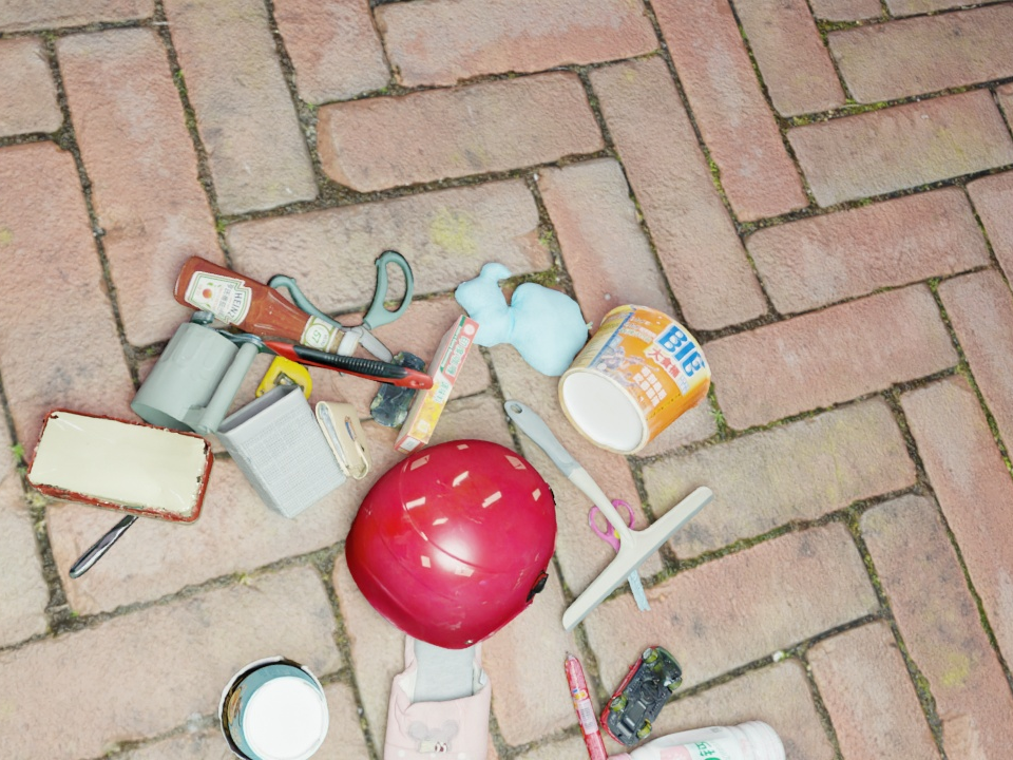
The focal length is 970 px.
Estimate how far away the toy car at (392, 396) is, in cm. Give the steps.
Opposite edges: (415, 355), (380, 424)
Actual size ~ 8.9 cm
Apparent size = sqrt((415 - 380)**2 + (424 - 355)**2) = 77 px
Distance = focal length * actual size / apparent size = 970 * 8.9 / 77 = 112.1 cm
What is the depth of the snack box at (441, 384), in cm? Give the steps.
Opposite edges: (469, 317), (406, 453)
Actual size ~ 16.9 cm
Apparent size = sqrt((469 - 406)**2 + (453 - 317)**2) = 150 px
Distance = focal length * actual size / apparent size = 970 * 16.9 / 150 = 109.3 cm
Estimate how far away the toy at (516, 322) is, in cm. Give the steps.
Opposite edges: (457, 287), (583, 346)
Actual size ~ 16.7 cm
Apparent size = sqrt((583 - 457)**2 + (346 - 287)**2) = 139 px
Distance = focal length * actual size / apparent size = 970 * 16.7 / 139 = 116.5 cm
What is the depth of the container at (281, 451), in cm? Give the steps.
Opposite edges: (251, 402), (315, 503)
Actual size ~ 12.6 cm
Apparent size = sqrt((315 - 251)**2 + (503 - 402)**2) = 120 px
Distance = focal length * actual size / apparent size = 970 * 12.6 / 120 = 101.8 cm
